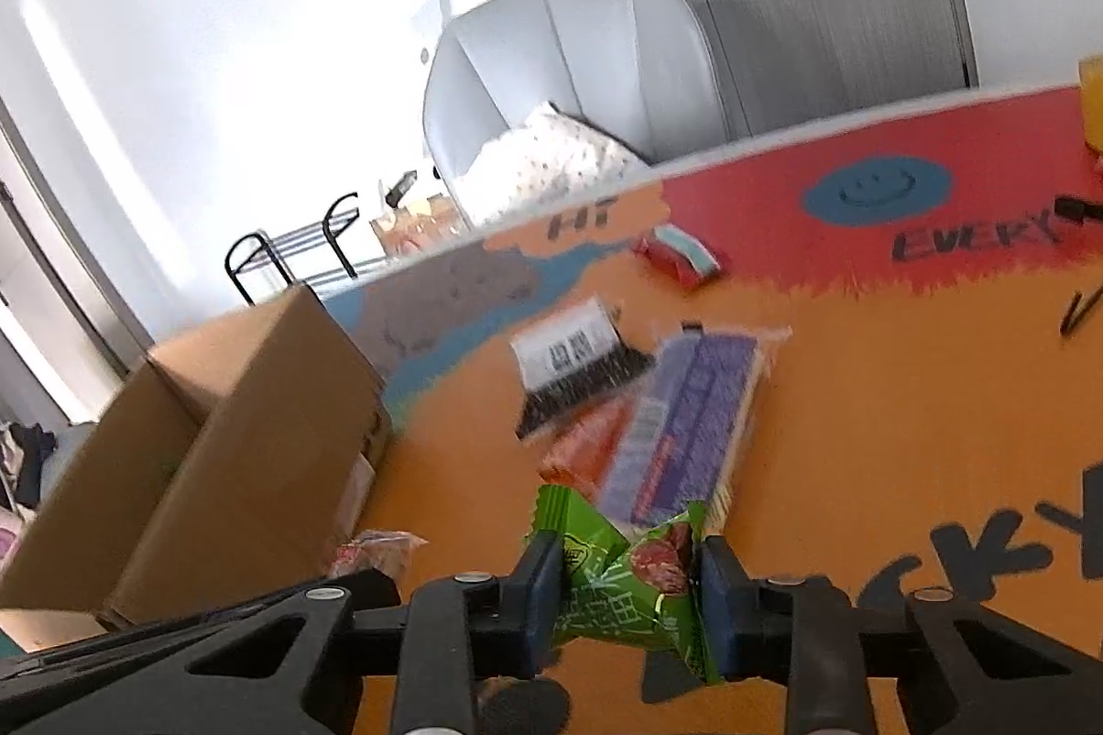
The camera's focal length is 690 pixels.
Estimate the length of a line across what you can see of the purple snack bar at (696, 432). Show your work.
Real span ≈ 3.9 cm
Endpoints: (635, 409), (730, 446)
Span in pixels = sqrt((730 - 635)^2 + (446 - 409)^2) = 102 px
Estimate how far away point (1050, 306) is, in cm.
26.0
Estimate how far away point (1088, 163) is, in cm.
32.9
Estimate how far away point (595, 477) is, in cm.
25.4
